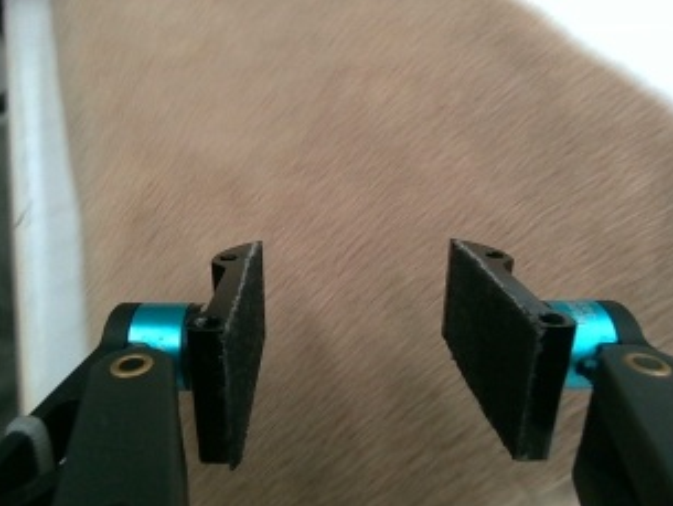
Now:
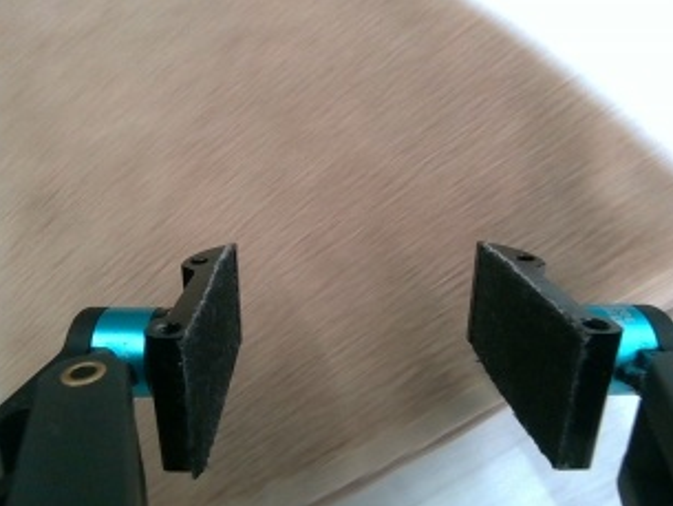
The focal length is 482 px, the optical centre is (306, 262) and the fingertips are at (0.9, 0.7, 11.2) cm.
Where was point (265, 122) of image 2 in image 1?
[375, 155]
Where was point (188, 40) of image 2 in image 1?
[290, 70]
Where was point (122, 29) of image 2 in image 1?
[223, 57]
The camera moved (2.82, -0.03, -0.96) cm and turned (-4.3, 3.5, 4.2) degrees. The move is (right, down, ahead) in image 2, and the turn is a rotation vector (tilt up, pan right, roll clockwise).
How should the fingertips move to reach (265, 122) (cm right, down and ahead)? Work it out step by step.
Same point in image 1: (375, 155)
Lens distortion: small
With the camera's turn undone = (375, 155) rotated by (4.3, -3.5, -4.2) degrees = (337, 113)
Disparity in x = 337 - 265 = 72 px
Pixels from centre = 337 - 306 = 31 px
Depth = (focal length × move right - pixels from centre × move ahead) / disparity = (482 × 2.82 - 31 × (-0.96)) / 72 = (1359.24 - (-29.76)) / 72 = 1389 / 72 = 19.3 cm
Right of the camera = (x - centre x) × depth / focal length = (265 - 306) × 19.3 / 482 = -1.6 cm
Down from the camera = (y - centre y) × depth / focal length = (122 - 262) × 19.3 / 482 = -5.6 cm
Offset = (right, down, depth) - fingertips = (-1.6, -5.6, 19.3) - (0.9, 0.7, 11.2) = (-2.5, -6.3, 8.1) cm
Would the fingertips close on that exact spot? no
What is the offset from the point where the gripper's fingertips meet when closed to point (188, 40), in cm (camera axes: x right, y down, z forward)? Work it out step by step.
Same point in image 1: (290, 70)
Lens distortion: small
With the camera's turn undone = (290, 70) rotated by (4.3, -3.5, -4.2) degrees = (243, 29)
Disparity in x = 243 - 188 = 55 px
Pixels from centre = 243 - 306 = -63 px
Depth = (focal length × move right - pixels from centre × move ahead) / disparity = (482 × 2.82 - (-63) × (-0.96)) / 55 = (1359.24 - 60.48) / 55 = 1298.76 / 55 = 23.6 cm
Right of the camera = (x - centre x) × depth / focal length = (188 - 306) × 23.6 / 482 = -5.8 cm
Down from the camera = (y - centre y) × depth / focal length = (40 - 262) × 23.6 / 482 = -10.9 cm
Offset = (right, down, depth) - fingertips = (-5.8, -10.9, 23.6) - (0.9, 0.7, 11.2) = (-6.7, -11.6, 12.4) cm
Would the fingertips close on that exact spot? no
